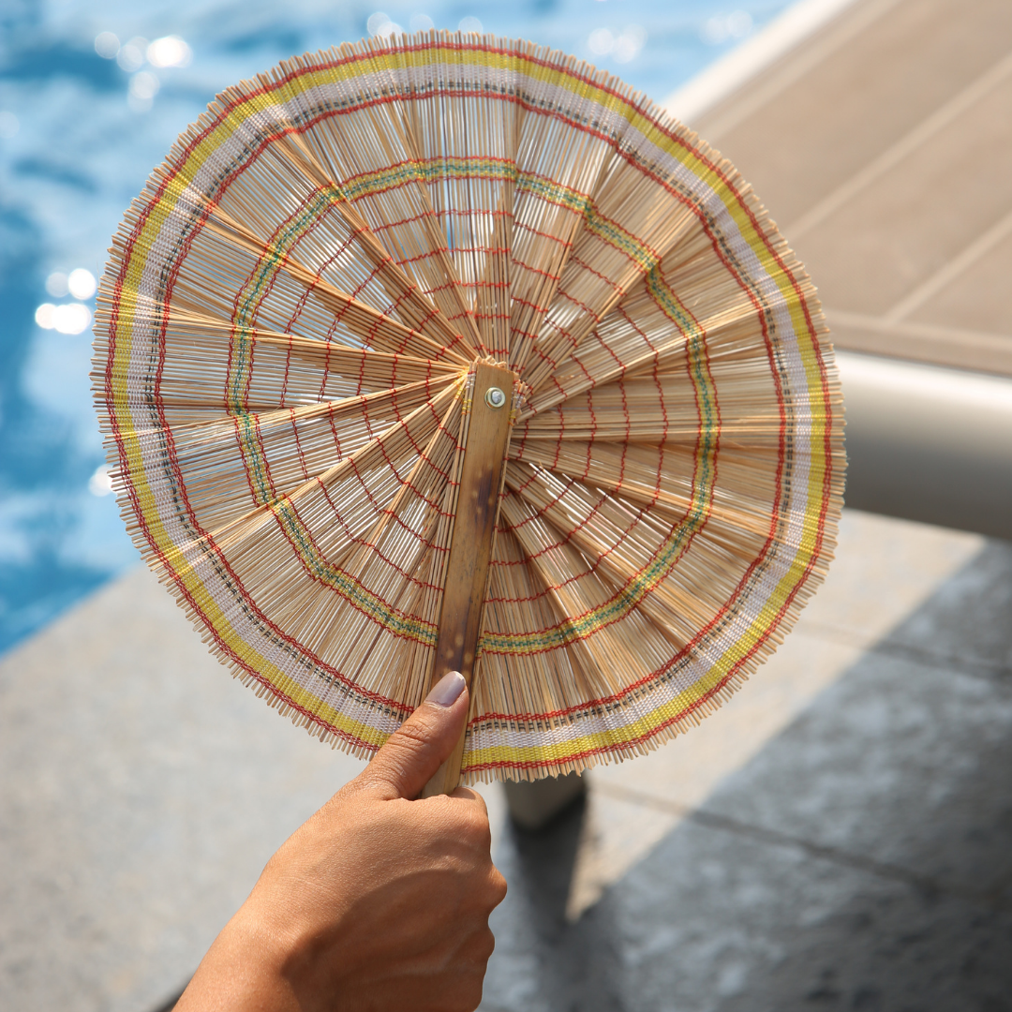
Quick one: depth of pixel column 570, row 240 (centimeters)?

approx. 65.9 cm

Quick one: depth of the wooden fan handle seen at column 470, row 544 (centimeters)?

approx. 63.0 cm

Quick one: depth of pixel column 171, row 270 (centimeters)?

approx. 63.4 cm

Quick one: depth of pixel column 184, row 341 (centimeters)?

approx. 63.2 cm

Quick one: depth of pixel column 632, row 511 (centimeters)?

approx. 66.4 cm

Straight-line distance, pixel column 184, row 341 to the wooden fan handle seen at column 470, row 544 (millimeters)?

approx. 132 mm

